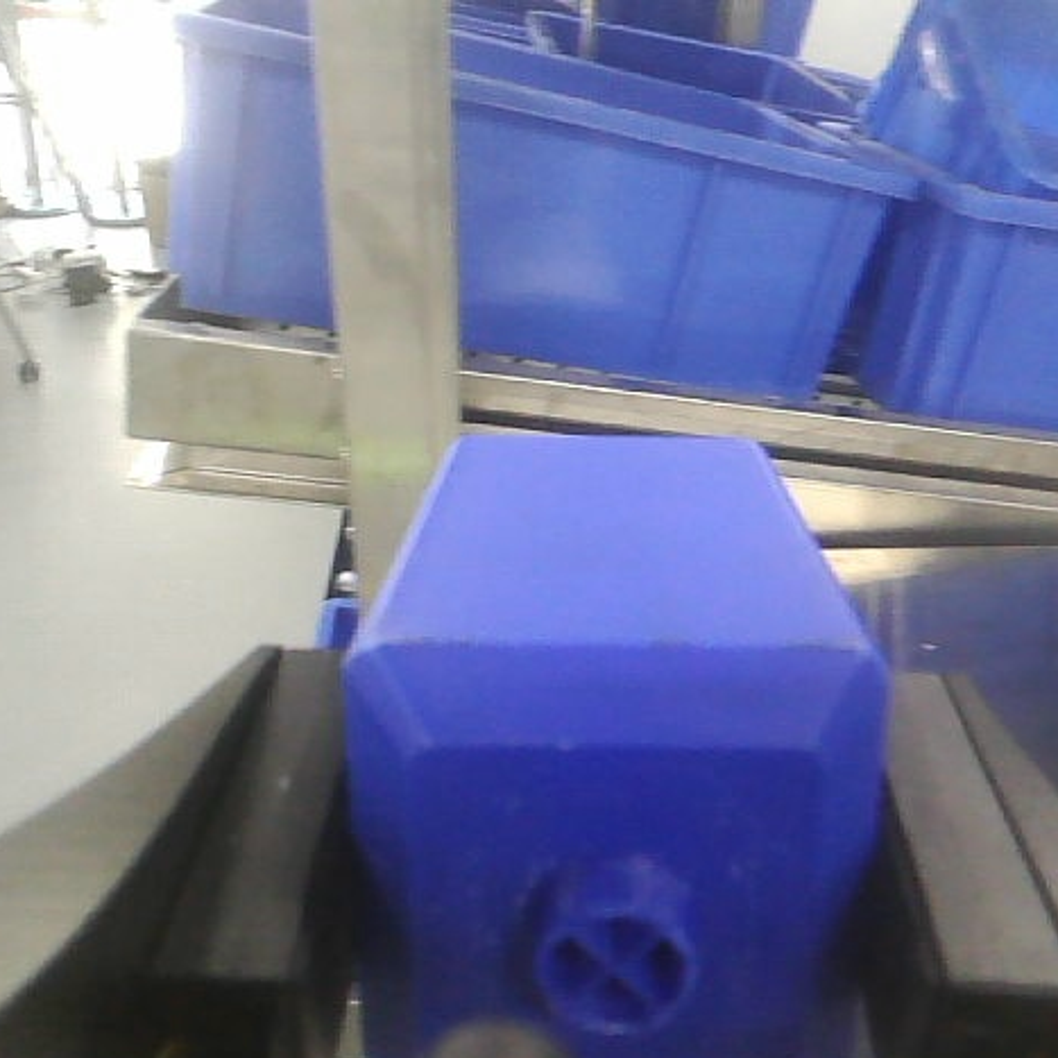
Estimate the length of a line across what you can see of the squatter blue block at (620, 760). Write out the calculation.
Physical span ≈ 4.1 cm
Edge pixels: (347, 752), (884, 768)
Span in the image = √((884 - 347)² + (768 - 752)²) = 537 px
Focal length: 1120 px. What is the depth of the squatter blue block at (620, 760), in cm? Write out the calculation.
Depth = focal length × physical span / span in the image = 1120 × 4.1 / 537 = 8.6 cm
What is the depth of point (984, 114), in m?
0.73
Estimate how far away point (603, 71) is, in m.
0.90
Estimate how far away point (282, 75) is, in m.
0.62
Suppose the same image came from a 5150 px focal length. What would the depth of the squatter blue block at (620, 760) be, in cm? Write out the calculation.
Depth = focal length × physical span / span in the image = 5150 × 4.1 / 537 = 39.3 cm
